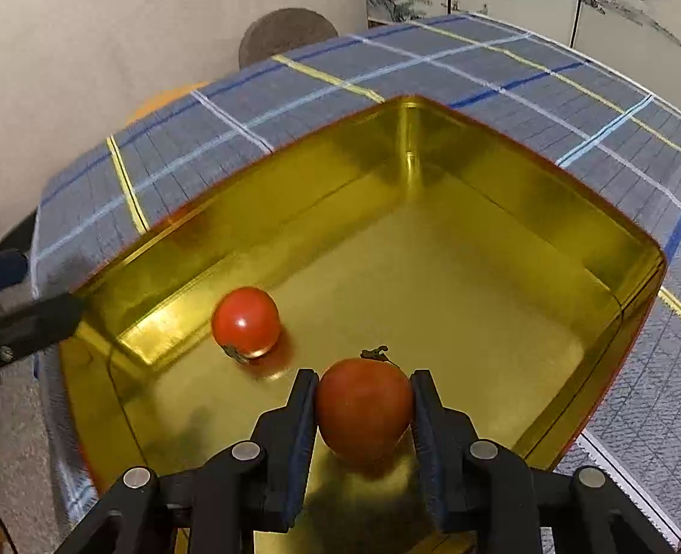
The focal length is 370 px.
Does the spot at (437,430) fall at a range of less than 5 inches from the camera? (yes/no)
yes
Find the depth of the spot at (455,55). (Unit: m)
0.357 meters from the camera.
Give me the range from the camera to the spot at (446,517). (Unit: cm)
6.1 centimeters.
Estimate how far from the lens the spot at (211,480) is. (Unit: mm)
The depth is 66 millimeters.
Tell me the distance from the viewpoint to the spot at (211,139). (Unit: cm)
I'd estimate 29.1 centimeters.
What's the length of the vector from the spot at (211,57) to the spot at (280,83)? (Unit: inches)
Around 49.1 inches.
